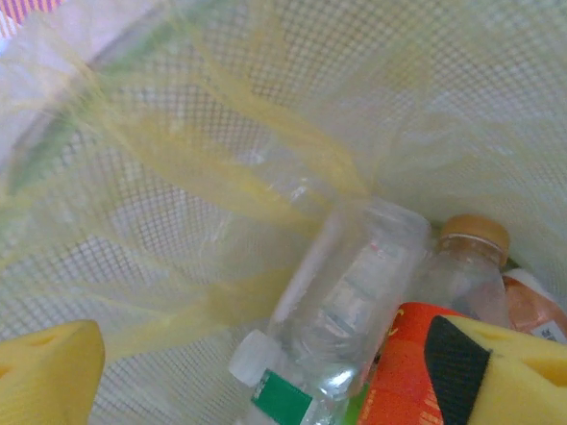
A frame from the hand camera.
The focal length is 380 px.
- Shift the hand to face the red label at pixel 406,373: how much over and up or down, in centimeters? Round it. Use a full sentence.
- Aligning the claw with the red label at pixel 406,373 in the gripper's frame takes 7 centimeters to the right and 9 centimeters down.
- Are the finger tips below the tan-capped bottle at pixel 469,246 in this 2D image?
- Yes.
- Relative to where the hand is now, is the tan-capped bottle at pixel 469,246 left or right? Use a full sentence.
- Aligning the TCP with the tan-capped bottle at pixel 469,246 requires a shift to the right.
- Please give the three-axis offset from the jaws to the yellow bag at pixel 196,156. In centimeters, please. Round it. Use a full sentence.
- Expressed in the hand's own frame, the displacement to the yellow bag at pixel 196,156 is 2 centimeters to the left, 2 centimeters up and 6 centimeters forward.
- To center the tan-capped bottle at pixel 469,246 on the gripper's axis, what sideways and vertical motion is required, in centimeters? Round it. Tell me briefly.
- Shift 13 centimeters to the right and 6 centimeters down.
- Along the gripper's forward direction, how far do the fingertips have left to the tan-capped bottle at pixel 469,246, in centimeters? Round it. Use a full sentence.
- The fingertips would draw even with the tan-capped bottle at pixel 469,246 after a forward move of 13 centimeters.
